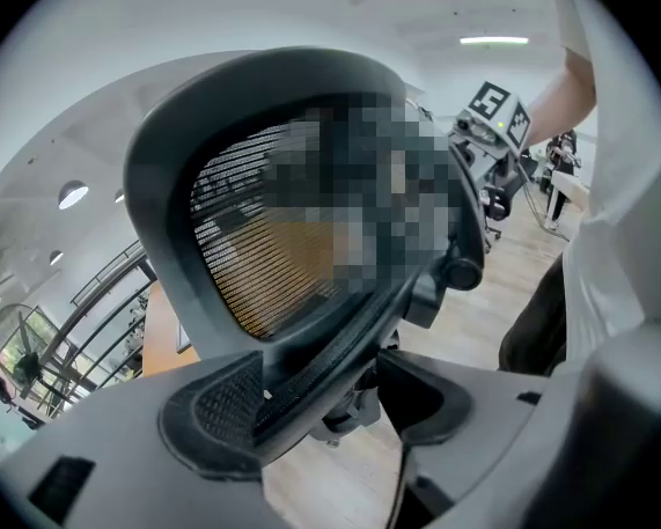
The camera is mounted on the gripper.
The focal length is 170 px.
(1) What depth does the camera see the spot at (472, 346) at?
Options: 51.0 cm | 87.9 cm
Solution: 87.9 cm
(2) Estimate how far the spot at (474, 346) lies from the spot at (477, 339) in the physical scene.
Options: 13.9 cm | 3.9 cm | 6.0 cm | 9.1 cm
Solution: 6.0 cm
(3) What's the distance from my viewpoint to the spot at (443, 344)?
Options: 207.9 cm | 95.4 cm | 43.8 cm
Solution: 95.4 cm
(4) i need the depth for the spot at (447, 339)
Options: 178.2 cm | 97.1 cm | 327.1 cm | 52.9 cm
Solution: 97.1 cm
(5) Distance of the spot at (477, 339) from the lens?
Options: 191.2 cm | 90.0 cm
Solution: 90.0 cm
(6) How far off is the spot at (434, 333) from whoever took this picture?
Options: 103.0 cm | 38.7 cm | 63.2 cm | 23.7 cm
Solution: 103.0 cm
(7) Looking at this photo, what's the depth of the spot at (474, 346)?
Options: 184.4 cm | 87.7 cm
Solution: 87.7 cm
